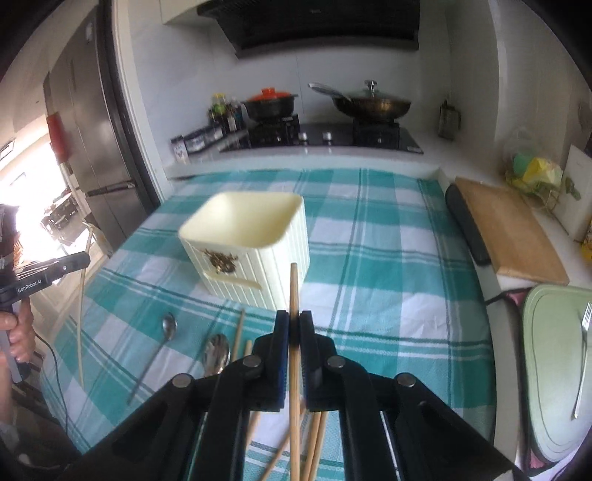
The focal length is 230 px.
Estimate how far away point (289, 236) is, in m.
0.27
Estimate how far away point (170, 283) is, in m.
0.40
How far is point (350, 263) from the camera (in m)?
0.38
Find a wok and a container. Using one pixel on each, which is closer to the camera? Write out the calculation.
Wok: at (370, 106), depth ≈ 61.5 cm
Container: at (255, 249), depth ≈ 24.7 cm
Compare the depths: 24.7 < 61.5
Answer: container
